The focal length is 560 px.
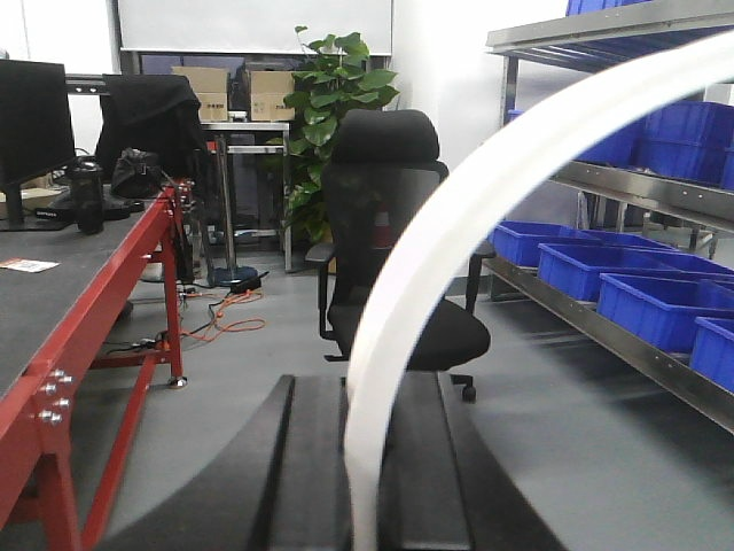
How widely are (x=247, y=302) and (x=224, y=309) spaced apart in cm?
13.9

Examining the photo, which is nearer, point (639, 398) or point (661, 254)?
point (639, 398)

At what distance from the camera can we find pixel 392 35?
11.732 ft

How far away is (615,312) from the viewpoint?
202.7 cm

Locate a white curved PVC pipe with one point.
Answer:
(459, 218)

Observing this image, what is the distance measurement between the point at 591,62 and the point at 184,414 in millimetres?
2295

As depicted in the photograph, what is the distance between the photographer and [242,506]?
0.232 feet

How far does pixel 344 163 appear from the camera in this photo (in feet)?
6.89

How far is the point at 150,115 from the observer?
2.27 meters

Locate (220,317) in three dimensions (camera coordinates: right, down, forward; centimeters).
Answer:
(-67.0, 33.9, 290.3)

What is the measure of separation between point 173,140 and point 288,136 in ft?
3.29

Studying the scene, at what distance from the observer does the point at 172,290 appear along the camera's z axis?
2.21 metres

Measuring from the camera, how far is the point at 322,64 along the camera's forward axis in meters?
3.21

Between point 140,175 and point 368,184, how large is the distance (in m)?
0.83

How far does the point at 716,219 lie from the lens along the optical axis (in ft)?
5.13

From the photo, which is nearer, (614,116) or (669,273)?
(614,116)

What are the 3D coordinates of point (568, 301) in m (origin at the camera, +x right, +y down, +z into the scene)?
(0.853, 0.200, 2.268)

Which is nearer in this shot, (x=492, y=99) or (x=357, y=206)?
(x=357, y=206)
